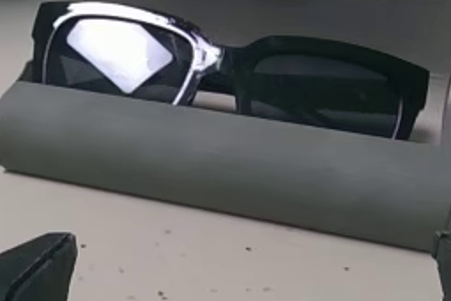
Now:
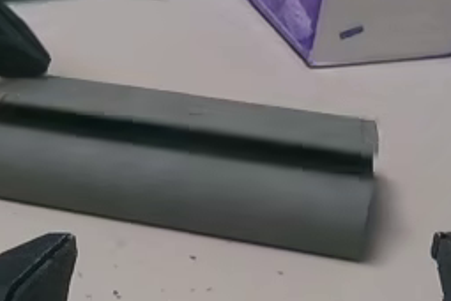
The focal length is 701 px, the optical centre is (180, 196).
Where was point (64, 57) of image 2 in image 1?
hidden
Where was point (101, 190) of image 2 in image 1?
[144, 169]
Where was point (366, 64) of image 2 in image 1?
hidden
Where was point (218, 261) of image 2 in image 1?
[275, 253]
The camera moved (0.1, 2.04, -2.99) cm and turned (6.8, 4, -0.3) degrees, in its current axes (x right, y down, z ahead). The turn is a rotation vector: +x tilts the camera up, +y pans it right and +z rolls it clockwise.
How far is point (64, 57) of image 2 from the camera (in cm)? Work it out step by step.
In image 1: hidden, so can't triangulate
Depth by eye ≈ 38.0 cm
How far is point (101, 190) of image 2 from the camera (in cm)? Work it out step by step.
In image 1: (144, 169)
Lens distortion: small
Corrected for the turn = (144, 169) rotated by (-6.8, -4, 0.3) degrees = (94, 252)
Disparity in y = 252 − 190 = 62 px
Pixels from centre = 252 − 196 = 56 px
Depth = (focal length × move down − pixels from centre × move ahead) / disparity = (701 × 2.04 − 56 × (-2.99)) / 62 = (1430.04 − (-167.44)) / 62 = 1597.48 / 62 = 25.8 cm
